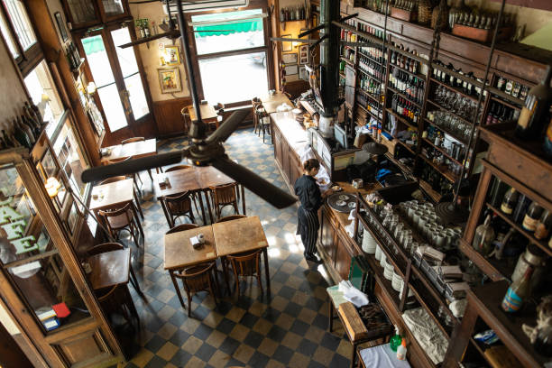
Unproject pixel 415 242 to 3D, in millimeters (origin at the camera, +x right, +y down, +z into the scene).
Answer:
(1335, 557, 3434)

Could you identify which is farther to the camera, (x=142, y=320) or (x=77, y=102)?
(x=77, y=102)

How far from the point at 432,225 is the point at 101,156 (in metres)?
6.64

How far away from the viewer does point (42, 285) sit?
4.08 metres

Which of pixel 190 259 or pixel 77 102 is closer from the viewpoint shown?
pixel 190 259

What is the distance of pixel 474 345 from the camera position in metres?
2.55

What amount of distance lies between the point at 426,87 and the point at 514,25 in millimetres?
1440

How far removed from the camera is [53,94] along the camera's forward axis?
625 centimetres

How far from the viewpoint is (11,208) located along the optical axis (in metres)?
3.58

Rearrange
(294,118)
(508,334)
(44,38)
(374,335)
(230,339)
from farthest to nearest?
(294,118)
(44,38)
(230,339)
(374,335)
(508,334)

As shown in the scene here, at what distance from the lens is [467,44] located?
4.53m

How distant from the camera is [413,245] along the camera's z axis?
3.39 metres

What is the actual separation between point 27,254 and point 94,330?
4.42 feet

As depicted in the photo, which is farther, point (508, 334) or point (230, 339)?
point (230, 339)

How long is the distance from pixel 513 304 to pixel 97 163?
7300 mm

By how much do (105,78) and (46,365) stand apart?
252 inches

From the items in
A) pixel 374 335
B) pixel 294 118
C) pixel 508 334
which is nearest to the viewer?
pixel 508 334

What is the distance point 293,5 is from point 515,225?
9.23m

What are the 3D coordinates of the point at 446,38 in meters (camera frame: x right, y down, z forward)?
(2.32, -1.99, 4.89)

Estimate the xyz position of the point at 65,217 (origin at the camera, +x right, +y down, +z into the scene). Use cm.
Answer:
(-314, 50, 534)

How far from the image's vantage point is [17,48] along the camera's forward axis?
503 centimetres

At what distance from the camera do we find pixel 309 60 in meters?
10.6

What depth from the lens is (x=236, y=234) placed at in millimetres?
5418
